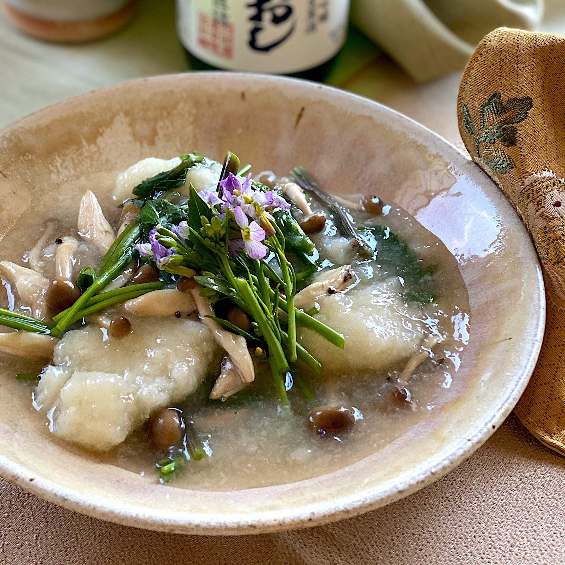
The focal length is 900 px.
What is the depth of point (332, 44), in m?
0.468
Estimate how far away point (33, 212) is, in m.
0.377
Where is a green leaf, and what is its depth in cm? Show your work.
Position in the image: (402, 263)
Edges: (375, 226), (429, 301)
Span in the image = sqrt((429 - 375)^2 + (301 - 226)^2) = 92 px
Real span ≈ 3.7 cm
Depth = focal length * real span / span in the image = 900 * 3.7 / 92 = 36.2 cm
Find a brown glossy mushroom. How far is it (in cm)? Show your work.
Position in the image: (331, 420)
Edges: (308, 420), (354, 421)
Span in the image = sqrt((354 - 308)^2 + (421 - 420)^2) = 46 px
Real span ≈ 1.6 cm
Depth = focal length * real span / span in the image = 900 * 1.6 / 46 = 31.3 cm
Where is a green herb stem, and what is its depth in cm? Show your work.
Position in the image: (268, 337)
Edges: (243, 278), (288, 403)
Span in the image = sqrt((288 - 243)^2 + (403 - 278)^2) = 133 px
Real span ≈ 4.4 cm
Depth = focal length * real span / span in the image = 900 * 4.4 / 133 = 29.8 cm
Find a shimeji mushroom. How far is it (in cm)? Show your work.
Position in the image: (229, 345)
Edges: (197, 286), (244, 384)
Span in the image = sqrt((244 - 197)^2 + (384 - 286)^2) = 109 px
Real span ≈ 3.7 cm
Depth = focal length * real span / span in the image = 900 * 3.7 / 109 = 30.6 cm
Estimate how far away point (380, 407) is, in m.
0.313
